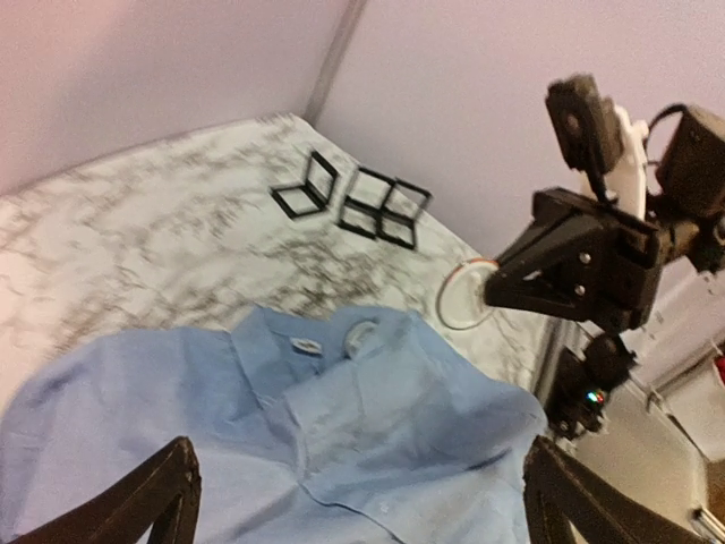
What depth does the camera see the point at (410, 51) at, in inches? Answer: 27.4
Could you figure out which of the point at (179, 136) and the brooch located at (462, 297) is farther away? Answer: point at (179, 136)
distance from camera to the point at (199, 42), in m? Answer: 0.496
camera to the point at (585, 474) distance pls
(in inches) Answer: 2.7
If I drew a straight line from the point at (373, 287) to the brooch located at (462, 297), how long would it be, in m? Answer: 0.349
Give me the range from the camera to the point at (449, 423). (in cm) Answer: 42.5
